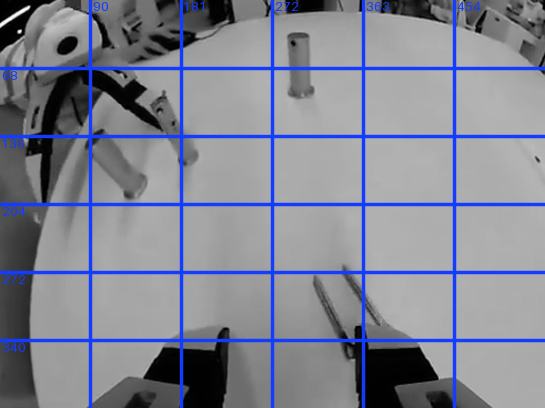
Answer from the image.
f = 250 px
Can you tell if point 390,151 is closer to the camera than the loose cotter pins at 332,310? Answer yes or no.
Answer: No.
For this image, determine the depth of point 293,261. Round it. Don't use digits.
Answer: Six inches.
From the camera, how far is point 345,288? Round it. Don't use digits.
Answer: Five inches.
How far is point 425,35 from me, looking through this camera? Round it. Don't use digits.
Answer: Thirteen inches.
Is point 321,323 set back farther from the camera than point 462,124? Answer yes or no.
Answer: No.
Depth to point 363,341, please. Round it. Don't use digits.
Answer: Three inches.
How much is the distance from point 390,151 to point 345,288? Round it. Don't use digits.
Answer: Four inches.
